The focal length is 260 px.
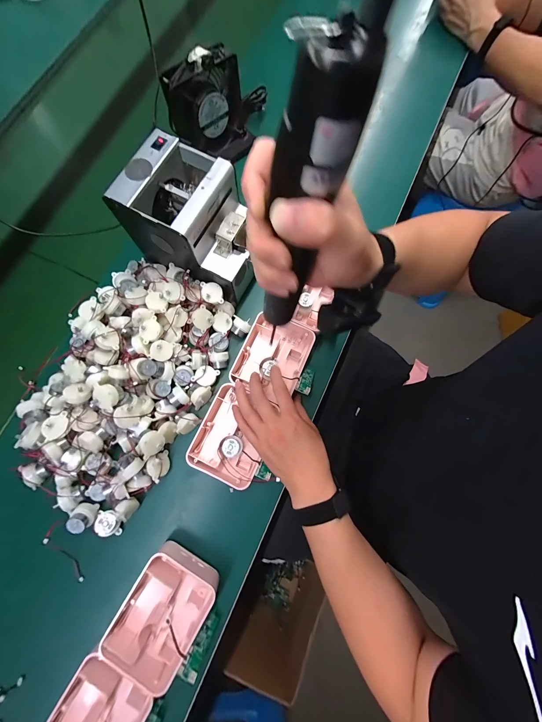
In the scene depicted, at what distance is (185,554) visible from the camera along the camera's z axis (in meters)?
0.364

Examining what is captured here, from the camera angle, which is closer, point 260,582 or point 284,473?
point 284,473

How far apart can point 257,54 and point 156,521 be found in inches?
54.49

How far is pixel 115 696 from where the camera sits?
32.8cm

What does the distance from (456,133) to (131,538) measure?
45.47 inches

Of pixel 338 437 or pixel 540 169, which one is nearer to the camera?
pixel 338 437

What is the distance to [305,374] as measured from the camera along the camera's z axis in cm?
40.8

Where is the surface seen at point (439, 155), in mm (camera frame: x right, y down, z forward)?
(465, -569, 710)

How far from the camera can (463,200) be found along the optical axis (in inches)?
30.54

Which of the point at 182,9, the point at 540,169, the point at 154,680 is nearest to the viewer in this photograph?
the point at 154,680

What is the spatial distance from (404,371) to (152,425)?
473 mm

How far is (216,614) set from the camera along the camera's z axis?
35.2cm

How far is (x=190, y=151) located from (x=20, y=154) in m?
1.033

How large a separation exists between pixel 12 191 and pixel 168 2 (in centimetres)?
79.7

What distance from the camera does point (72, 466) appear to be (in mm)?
355

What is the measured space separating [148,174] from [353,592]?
554mm

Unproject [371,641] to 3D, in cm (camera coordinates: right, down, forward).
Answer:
(10.5, 29.1, 26.6)

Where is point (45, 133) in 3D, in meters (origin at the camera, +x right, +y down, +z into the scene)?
(-0.796, -0.803, 0.905)

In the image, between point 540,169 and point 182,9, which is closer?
point 540,169

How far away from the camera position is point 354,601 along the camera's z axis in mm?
278

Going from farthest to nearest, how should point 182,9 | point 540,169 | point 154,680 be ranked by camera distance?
point 182,9
point 540,169
point 154,680

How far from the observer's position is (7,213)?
925 mm

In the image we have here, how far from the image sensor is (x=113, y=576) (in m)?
0.362
